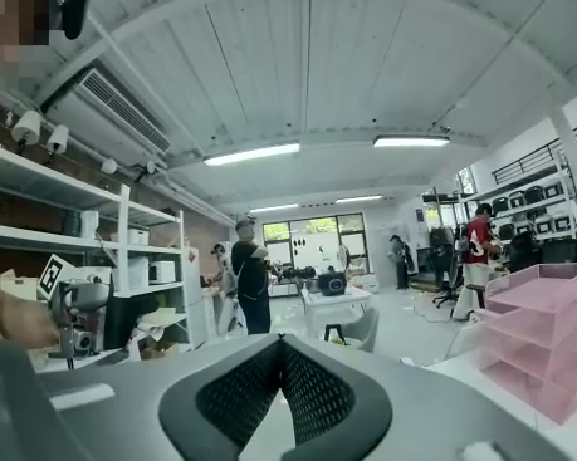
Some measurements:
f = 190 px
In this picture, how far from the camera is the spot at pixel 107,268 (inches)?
Around 46.6 in.
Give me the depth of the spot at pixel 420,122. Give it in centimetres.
Around 228.8 cm.
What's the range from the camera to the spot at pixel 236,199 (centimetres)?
Around 452.2 cm.
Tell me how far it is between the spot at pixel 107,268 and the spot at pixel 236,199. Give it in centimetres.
Around 351.2 cm.
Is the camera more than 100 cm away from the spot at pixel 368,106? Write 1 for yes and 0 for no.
1
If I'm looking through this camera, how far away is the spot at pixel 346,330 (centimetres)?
Around 132.7 cm.
